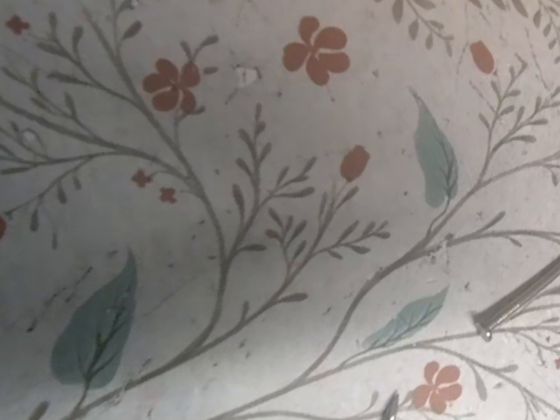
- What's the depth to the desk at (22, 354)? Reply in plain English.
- The desk at (22, 354) is at a depth of 163 mm.
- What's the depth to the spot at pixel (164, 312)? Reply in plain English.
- The spot at pixel (164, 312) is at a depth of 164 mm.
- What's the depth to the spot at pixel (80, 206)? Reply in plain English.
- The spot at pixel (80, 206) is at a depth of 163 mm.
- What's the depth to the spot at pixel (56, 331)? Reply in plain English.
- The spot at pixel (56, 331) is at a depth of 163 mm.
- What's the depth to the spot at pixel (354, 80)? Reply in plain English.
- The spot at pixel (354, 80) is at a depth of 166 mm.
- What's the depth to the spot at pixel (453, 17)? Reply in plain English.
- The spot at pixel (453, 17) is at a depth of 168 mm.
